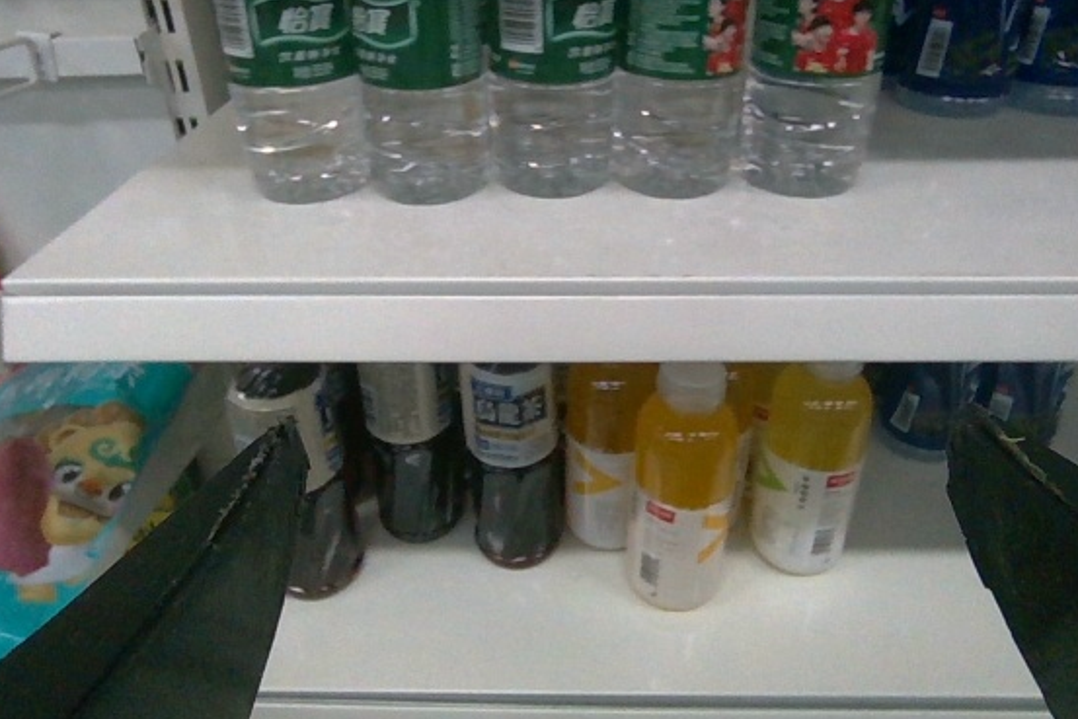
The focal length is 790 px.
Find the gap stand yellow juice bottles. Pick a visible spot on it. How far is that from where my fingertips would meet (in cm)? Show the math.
Where the fingertips would meet: at (618, 460), depth ≈ 10.0 cm
Gap stand yellow juice bottles: at (685, 478), depth ≈ 47.1 cm
Ahead = object depth - fingertip depth = 47.1 - 10.0 = 37.1 cm
Right of the fingertips ≈ 7.2 cm
Down from the fingertips ≈ 9.5 cm
Total distance = √(ahead² + right² + down²) = √(37.1² + 7.2² + 9.5²) = 39.0 cm
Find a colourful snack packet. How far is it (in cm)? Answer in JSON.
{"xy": [28, 499], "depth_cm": 49.3}
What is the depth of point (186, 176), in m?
0.441
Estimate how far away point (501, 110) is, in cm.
39.1
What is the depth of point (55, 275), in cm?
34.2
